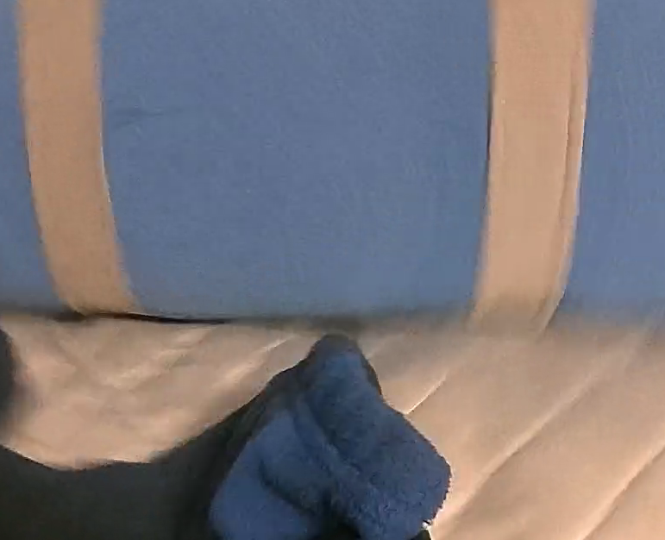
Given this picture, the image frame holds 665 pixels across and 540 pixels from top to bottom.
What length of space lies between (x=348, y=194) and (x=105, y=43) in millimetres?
127

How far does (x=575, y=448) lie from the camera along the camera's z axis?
0.790ft

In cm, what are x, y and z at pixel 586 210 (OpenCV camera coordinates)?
(11.0, -2.9, 26.7)

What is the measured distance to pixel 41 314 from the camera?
0.320 meters

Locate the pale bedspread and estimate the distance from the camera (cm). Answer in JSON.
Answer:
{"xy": [606, 442], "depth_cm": 24.4}

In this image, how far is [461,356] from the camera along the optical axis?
0.950ft

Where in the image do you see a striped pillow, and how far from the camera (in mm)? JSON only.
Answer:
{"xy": [303, 46], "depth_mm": 252}

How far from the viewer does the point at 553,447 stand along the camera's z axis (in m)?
0.241

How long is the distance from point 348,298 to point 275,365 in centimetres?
4.8

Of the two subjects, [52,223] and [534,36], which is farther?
[52,223]

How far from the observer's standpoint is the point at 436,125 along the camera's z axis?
0.851ft

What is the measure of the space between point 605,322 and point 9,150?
0.978 feet

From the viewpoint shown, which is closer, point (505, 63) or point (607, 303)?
point (505, 63)

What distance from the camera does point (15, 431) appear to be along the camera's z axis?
28.1 centimetres

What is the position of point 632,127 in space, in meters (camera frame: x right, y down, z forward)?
(0.126, -0.066, 0.251)

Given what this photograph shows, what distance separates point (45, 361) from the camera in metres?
0.324

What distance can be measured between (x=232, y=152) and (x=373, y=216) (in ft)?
0.217

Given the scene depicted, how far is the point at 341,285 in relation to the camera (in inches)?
11.51
